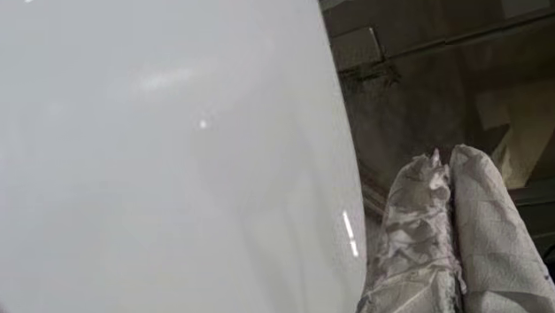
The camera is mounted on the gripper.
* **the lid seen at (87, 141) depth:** 36 cm
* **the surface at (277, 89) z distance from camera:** 51 cm
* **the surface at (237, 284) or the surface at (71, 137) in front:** The surface at (71, 137)
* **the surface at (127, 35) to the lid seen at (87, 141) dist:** 8 cm
